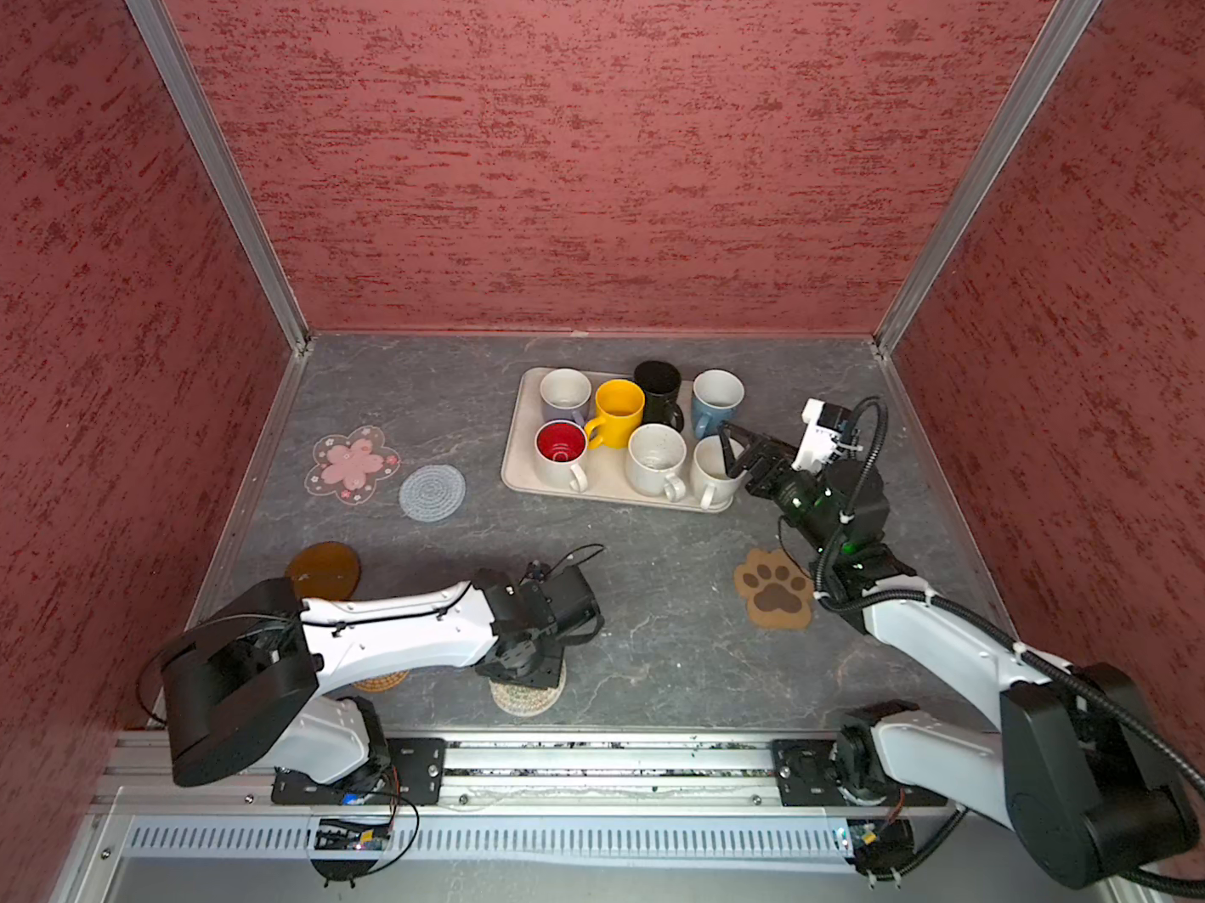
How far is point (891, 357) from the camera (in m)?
1.270
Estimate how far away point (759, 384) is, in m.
1.169
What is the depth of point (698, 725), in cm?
79.8
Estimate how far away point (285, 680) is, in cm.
46.2
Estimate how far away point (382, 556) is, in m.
0.953
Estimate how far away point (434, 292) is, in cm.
119.2
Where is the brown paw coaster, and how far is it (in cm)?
(776, 589), 89.8 cm
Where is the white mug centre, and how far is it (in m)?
(655, 455), 1.026 m
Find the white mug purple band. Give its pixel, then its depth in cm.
(564, 393), 109.5 cm
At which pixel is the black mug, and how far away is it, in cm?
(659, 380), 105.4 cm
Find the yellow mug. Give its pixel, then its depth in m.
(620, 402), 1.056 m
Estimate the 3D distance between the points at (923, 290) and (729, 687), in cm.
80.8
